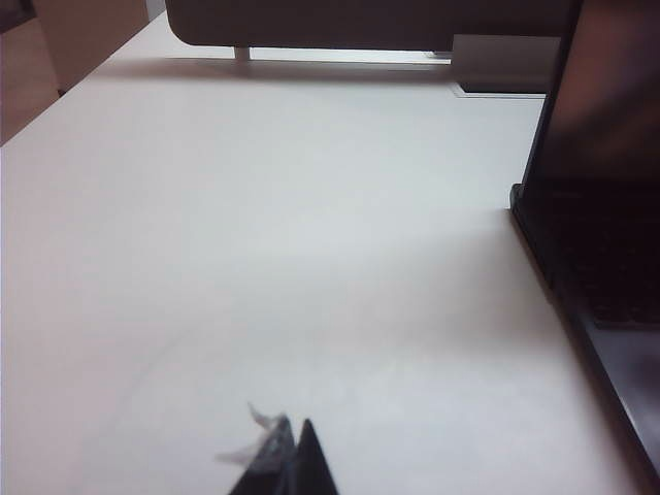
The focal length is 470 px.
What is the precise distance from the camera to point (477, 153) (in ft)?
1.620

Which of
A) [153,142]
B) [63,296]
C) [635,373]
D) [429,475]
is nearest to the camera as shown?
[429,475]

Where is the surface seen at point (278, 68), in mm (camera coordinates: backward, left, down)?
(-718, 92, -276)

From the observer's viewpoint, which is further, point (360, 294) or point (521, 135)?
point (521, 135)

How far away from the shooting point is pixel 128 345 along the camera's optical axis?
27.1 cm

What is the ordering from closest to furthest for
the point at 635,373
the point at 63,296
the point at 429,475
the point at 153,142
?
the point at 429,475 → the point at 635,373 → the point at 63,296 → the point at 153,142

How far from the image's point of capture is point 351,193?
41.9cm

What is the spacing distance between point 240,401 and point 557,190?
11.25 inches

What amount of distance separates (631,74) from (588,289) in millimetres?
154

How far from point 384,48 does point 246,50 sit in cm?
22.0

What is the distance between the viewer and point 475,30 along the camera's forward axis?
0.706 metres

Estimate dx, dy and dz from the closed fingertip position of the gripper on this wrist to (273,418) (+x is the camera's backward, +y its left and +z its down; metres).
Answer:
(-0.141, 0.023, 0.047)

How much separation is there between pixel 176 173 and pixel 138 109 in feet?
0.592

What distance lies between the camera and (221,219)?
37.9 cm

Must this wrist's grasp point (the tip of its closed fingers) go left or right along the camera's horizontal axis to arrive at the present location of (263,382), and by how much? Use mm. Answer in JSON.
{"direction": "left", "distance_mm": 31}

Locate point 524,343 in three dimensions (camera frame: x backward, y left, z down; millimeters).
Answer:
(-278, -110, 56)

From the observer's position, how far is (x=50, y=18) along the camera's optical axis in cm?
235.1

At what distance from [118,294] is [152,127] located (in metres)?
0.281

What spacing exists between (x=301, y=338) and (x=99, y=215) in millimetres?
215

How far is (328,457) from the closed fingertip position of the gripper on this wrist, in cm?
13.9

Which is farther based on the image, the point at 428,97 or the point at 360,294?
the point at 428,97

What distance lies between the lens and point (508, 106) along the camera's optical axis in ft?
1.994

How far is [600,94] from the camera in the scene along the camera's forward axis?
32.7 cm

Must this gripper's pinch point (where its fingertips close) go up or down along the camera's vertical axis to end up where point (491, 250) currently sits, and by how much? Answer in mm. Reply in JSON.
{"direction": "up", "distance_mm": 37}

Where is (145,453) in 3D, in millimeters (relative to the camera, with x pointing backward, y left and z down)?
(-220, 90, 96)

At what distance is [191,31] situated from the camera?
71.8 centimetres

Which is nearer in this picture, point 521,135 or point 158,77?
point 521,135
